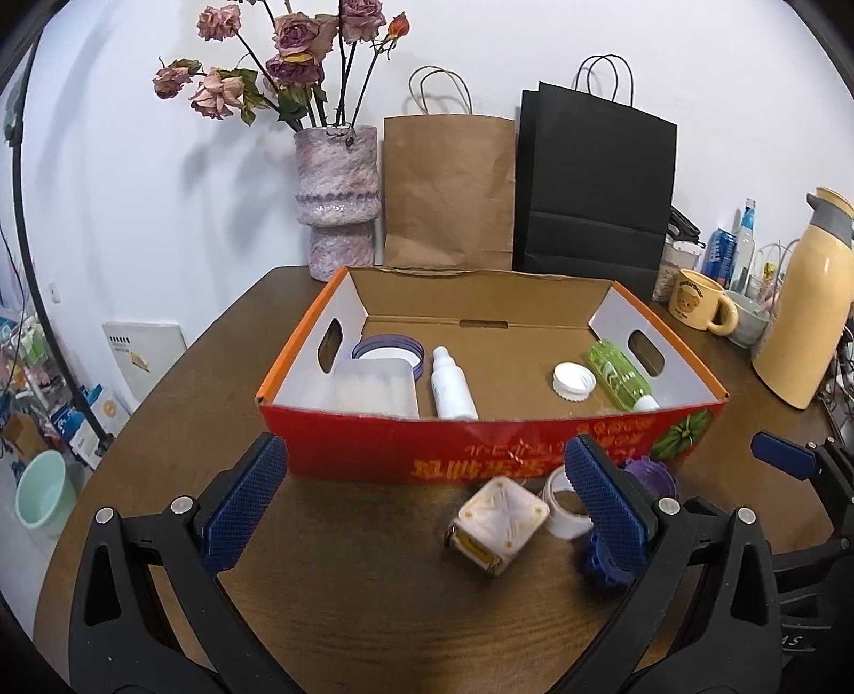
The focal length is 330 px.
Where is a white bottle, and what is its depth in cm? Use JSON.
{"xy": [451, 385], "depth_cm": 25.0}
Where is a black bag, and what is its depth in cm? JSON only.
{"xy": [593, 187], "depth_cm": 39.7}
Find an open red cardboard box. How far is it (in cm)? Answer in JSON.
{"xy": [374, 449], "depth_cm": 17.5}
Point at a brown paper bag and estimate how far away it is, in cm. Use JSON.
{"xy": [447, 192], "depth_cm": 45.7}
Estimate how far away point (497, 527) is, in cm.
14.5
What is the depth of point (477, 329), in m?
0.376
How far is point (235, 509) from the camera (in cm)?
6.5
